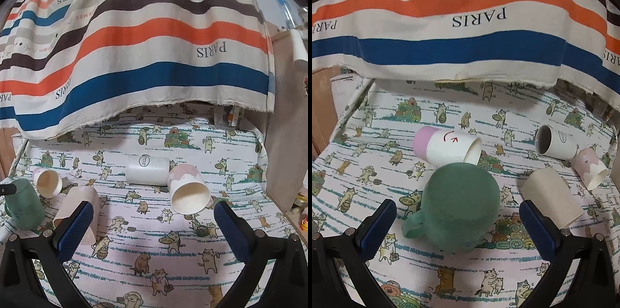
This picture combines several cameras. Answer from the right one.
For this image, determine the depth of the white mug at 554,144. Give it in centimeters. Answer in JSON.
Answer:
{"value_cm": 31.6}
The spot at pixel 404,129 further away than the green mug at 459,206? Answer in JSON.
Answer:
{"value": true}
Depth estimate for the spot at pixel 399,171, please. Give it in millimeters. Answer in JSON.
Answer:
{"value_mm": 249}
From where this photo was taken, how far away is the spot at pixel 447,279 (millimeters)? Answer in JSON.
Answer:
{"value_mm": 127}
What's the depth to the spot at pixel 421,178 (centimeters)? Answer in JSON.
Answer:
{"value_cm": 24.5}
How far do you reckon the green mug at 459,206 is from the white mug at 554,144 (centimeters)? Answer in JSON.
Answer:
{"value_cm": 30.8}
